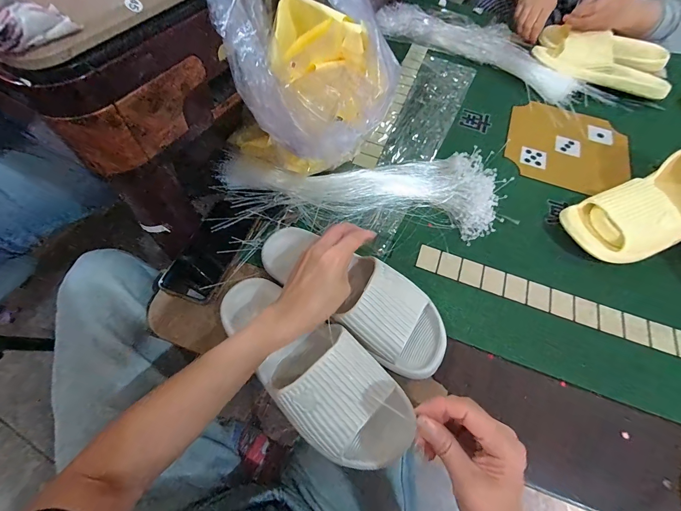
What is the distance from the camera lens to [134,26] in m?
0.269

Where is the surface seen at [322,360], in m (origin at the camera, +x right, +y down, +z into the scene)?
(-0.018, 0.104, 0.318)

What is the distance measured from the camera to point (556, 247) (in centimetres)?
48.1

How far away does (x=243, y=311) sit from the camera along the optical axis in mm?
394

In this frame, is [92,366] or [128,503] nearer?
[128,503]

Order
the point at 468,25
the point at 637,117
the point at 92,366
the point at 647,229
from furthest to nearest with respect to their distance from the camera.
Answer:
the point at 468,25
the point at 637,117
the point at 647,229
the point at 92,366

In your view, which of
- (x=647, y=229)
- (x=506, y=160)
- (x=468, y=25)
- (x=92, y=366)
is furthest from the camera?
(x=468, y=25)

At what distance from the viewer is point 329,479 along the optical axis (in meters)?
0.432

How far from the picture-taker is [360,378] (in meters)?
0.327

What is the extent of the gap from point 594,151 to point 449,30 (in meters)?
0.404

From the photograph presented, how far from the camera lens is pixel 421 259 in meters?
0.458

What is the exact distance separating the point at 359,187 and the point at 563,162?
0.378 meters

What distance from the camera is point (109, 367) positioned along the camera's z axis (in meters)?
0.394

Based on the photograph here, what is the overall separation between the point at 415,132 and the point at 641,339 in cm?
44.7

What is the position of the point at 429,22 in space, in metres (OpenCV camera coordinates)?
(0.203, -0.528, 0.733)

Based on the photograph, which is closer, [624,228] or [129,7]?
[129,7]

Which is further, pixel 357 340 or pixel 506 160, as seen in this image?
pixel 506 160

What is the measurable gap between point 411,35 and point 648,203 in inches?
22.89

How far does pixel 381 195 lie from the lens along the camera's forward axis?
500mm

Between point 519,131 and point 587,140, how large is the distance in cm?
12.3

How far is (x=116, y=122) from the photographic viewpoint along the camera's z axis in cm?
28.6

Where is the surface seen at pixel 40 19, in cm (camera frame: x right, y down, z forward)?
(-20.4, -16.0, 22.0)

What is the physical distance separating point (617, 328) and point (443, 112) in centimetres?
44.8
